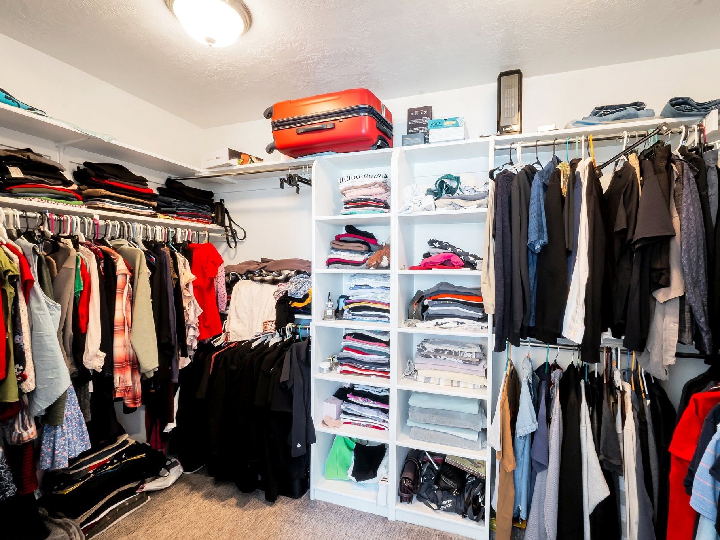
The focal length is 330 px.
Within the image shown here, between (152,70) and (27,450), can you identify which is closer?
(27,450)

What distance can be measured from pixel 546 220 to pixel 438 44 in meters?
1.10

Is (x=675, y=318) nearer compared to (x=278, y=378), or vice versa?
(x=675, y=318)

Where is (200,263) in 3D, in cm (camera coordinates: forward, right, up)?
(225, -105, 4)

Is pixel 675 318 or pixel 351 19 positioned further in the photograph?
pixel 351 19

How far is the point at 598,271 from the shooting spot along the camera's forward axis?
1.30m

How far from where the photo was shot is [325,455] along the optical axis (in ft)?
7.24

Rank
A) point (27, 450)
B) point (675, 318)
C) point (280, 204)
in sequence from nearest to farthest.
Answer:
point (675, 318), point (27, 450), point (280, 204)

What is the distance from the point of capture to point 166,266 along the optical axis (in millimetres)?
1987

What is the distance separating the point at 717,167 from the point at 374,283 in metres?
1.62

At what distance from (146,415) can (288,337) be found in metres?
1.02

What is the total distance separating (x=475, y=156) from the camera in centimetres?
204

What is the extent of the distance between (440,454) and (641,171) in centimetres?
192

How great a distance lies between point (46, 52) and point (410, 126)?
6.91 feet

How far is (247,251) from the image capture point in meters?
2.81

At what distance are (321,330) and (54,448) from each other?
1323 millimetres

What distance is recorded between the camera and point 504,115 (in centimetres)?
187

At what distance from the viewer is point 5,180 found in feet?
5.23

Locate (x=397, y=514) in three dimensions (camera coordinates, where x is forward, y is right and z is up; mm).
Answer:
(1921, 226, -1426)

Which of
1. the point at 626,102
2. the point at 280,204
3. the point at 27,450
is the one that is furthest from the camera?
the point at 280,204

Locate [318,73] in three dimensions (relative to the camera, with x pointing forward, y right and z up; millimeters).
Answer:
(2061, -249, 1213)

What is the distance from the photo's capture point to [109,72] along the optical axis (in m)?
2.15

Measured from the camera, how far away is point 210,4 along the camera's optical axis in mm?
1442
